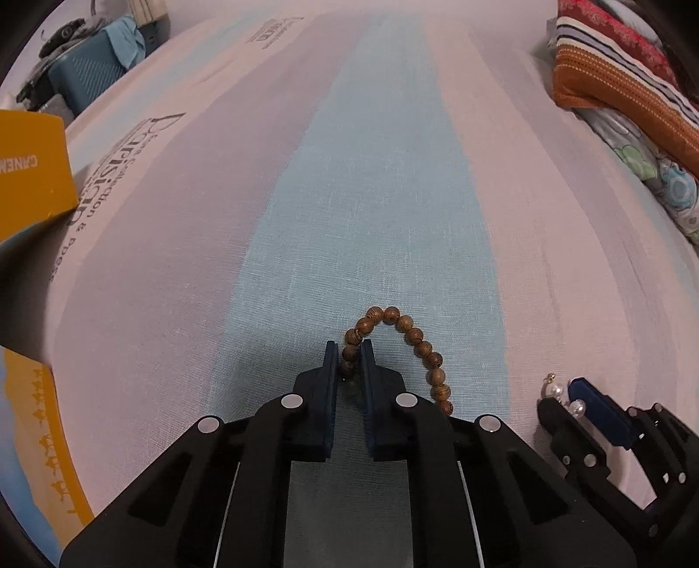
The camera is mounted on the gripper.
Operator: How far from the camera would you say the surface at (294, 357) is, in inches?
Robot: Its depth is about 4.7 inches.
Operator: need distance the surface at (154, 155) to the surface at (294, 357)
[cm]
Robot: Estimated: 25.7 centimeters.
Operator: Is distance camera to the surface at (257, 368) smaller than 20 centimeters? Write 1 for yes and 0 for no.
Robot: 1
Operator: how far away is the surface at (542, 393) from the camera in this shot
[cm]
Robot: Depth: 11.2 centimeters.
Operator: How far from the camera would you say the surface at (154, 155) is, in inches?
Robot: Roughly 7.9 inches.
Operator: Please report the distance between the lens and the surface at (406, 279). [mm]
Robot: 142 millimeters or so.
